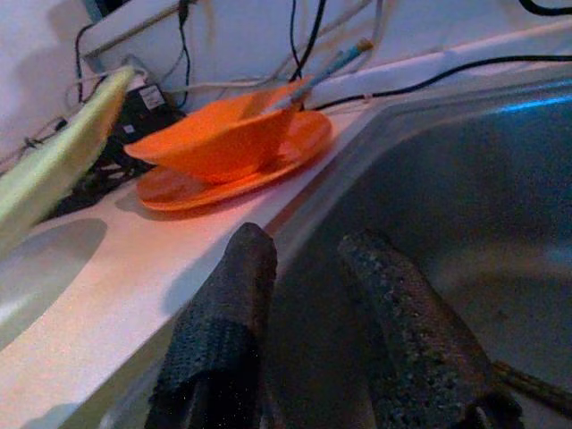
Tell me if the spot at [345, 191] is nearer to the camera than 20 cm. No.
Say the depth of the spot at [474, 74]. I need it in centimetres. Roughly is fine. 37 cm.
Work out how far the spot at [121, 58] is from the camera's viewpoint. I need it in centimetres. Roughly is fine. 67 cm.
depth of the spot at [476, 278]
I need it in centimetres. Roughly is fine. 35 cm.
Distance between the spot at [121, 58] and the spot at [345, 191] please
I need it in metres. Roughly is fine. 0.60 m.
